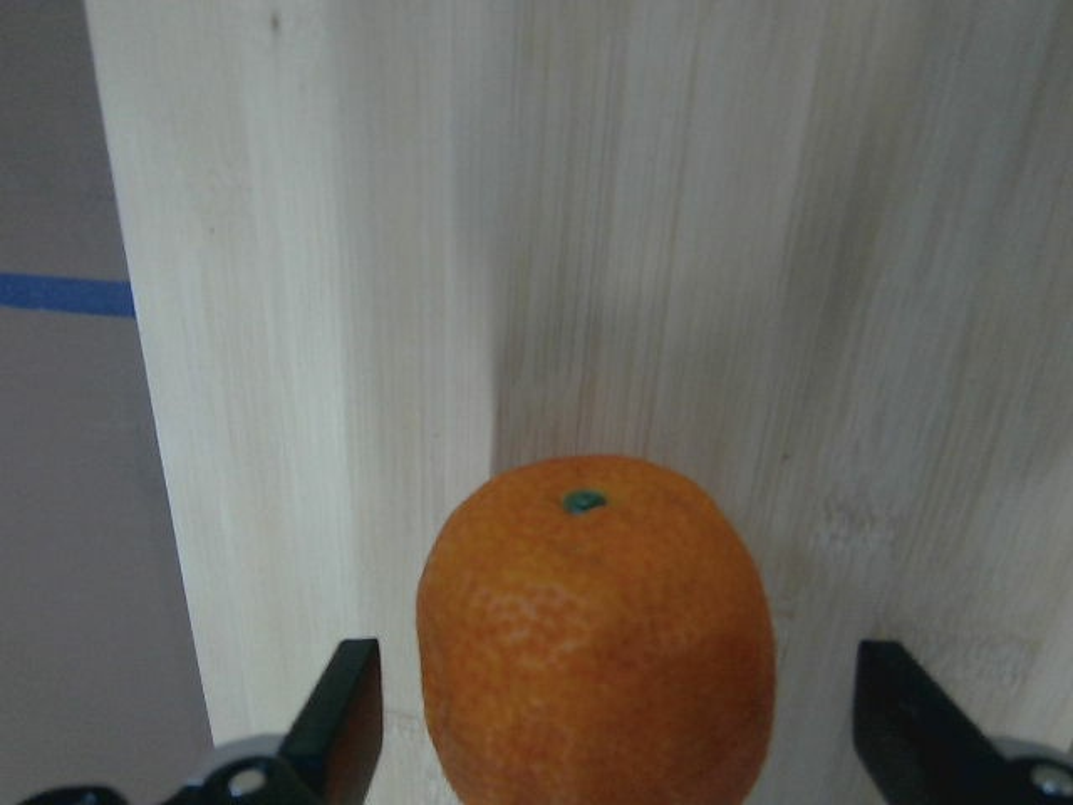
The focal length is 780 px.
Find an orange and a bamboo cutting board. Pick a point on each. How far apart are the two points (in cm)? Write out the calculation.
Orange: at (597, 644), depth ≈ 12.8 cm
Bamboo cutting board: at (743, 244), depth ≈ 15.2 cm
Difference in the image plane ≈ 7.7 cm
Depth difference = 15.2 − 12.8 = 2.4 cm
Distance = √(difference in the image plane² + depth difference²) = √(7.7² + 2.4²) = 8.1 cm
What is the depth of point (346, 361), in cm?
18.3
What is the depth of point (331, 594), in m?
0.217
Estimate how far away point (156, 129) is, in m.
0.168
